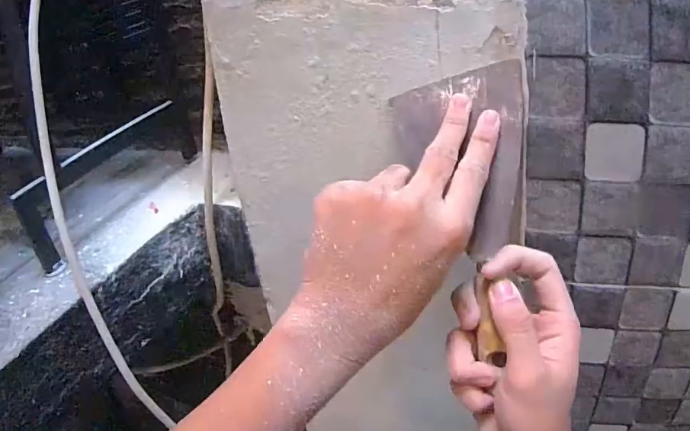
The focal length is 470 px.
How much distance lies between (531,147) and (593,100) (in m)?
0.053

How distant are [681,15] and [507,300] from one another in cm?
20.3

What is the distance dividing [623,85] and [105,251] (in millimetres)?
446

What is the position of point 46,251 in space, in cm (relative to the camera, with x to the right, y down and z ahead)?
(-29.1, 4.0, 38.8)

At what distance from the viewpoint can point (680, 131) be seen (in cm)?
23.6

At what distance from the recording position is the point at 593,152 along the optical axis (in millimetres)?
269

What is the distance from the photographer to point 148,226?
437 millimetres

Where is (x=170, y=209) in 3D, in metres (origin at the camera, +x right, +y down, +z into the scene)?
(-0.181, -0.004, 0.461)

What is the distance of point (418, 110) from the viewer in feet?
1.024

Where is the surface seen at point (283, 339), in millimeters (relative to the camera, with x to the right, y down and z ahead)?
(-33, 66, 242)

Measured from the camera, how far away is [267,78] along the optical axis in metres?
0.361

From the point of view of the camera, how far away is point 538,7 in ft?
0.801

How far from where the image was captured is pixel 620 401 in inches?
13.49

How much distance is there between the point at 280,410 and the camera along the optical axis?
0.232 meters

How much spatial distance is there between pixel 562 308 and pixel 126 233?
39.1 centimetres

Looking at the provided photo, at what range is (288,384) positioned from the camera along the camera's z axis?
0.768ft
